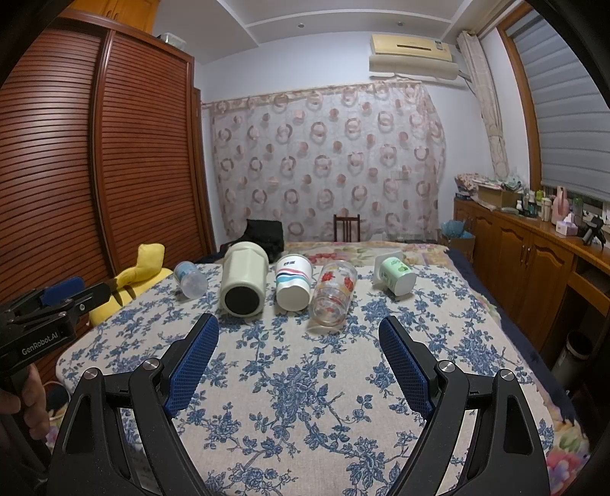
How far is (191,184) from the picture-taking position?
4.156ft

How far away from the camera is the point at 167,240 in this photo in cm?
108.0

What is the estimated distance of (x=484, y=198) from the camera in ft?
4.353

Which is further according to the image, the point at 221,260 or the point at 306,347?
the point at 221,260

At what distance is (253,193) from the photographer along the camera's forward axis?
220.8 cm

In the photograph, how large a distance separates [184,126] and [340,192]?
142.2 centimetres

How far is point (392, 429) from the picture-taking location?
0.494 ft

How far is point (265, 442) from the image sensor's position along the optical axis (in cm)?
15.3

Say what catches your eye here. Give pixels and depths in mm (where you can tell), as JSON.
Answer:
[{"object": "large cream mug", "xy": [243, 280], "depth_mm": 329}, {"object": "wooden cabinet", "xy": [533, 260]}, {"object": "small green cup", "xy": [396, 275], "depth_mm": 354}, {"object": "flowered glass", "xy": [334, 293]}, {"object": "small clear bottle", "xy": [191, 279]}]

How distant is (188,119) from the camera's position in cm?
114.8

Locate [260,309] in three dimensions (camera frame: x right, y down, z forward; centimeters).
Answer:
(-5.7, 8.5, 34.5)

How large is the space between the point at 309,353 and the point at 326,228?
1.969 meters

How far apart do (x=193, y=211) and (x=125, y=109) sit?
29.53 inches

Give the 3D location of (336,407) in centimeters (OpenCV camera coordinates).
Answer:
(3.6, 14.7, 18.7)

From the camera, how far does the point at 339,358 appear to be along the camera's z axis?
0.830 ft

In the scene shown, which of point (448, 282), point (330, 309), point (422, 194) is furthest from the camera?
point (422, 194)

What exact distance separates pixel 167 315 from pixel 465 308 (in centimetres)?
50.0

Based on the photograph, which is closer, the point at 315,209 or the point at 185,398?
the point at 185,398
